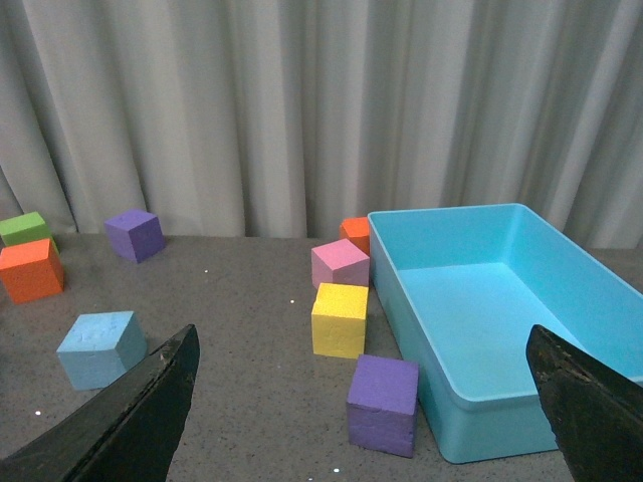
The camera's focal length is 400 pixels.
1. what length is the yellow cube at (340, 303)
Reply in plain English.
The longest side of the yellow cube at (340, 303) is approximately 82 millimetres.
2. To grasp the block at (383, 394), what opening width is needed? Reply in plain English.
The block at (383, 394) measures 59 millimetres across.
